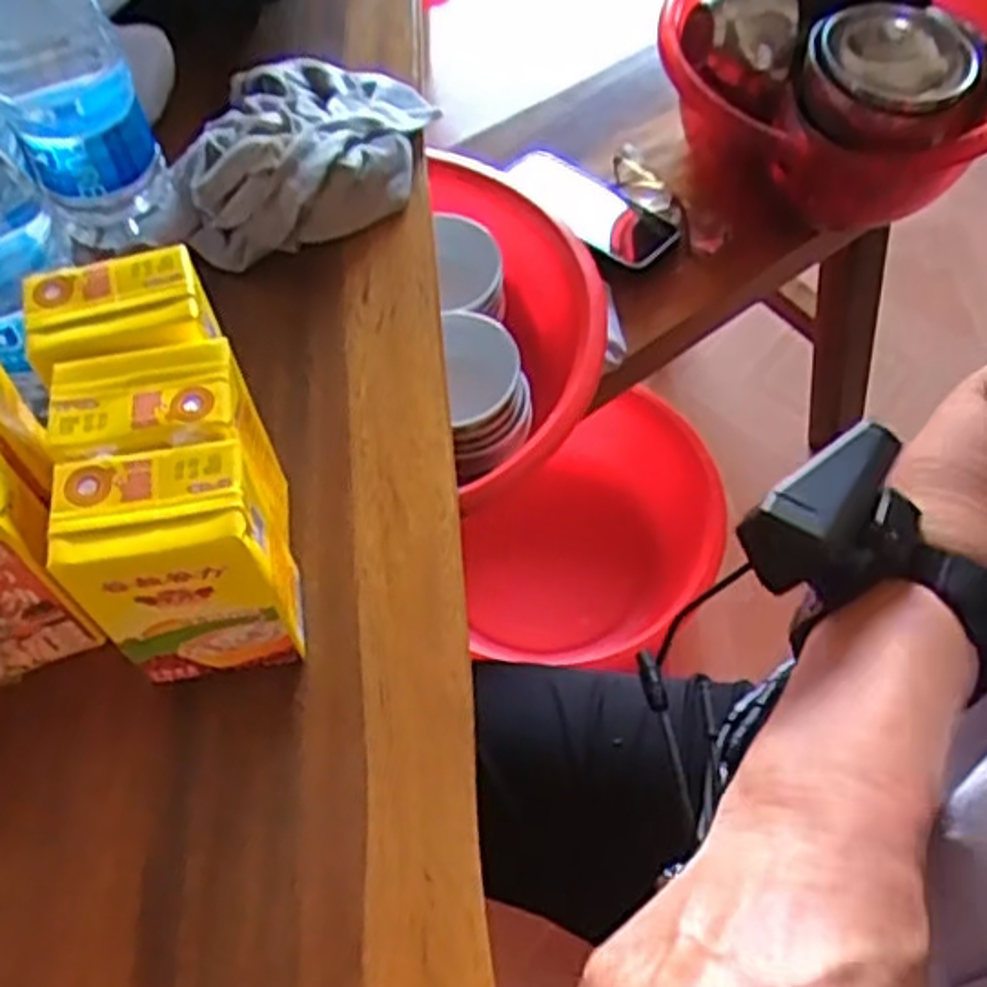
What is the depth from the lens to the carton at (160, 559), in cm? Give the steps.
Edges: (46, 566), (297, 568)
Real span across the view ≈ 9.4 cm
Span in the image = √((297 − 46)² + (568 − 566)²) = 251 px
Focal length ≈ 1020 px
Distance from the camera = focal length × real span ÷ span in the image = 1020 × 9.4 ÷ 251 = 38.2 cm
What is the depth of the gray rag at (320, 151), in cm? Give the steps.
Edges: (175, 201), (438, 110)
Real span across the view ≈ 14.9 cm
Span in the image = √((438 − 175)² + (201 − 110)²) = 278 px
Distance from the camera = focal length × real span ÷ span in the image = 1020 × 14.9 ÷ 278 = 54.7 cm
